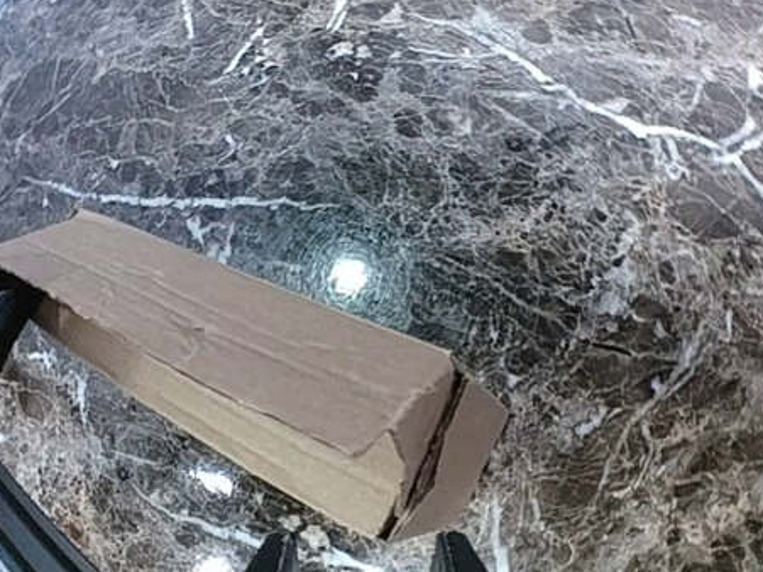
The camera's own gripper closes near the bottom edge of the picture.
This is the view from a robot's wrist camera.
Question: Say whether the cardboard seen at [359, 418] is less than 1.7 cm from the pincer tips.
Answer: No

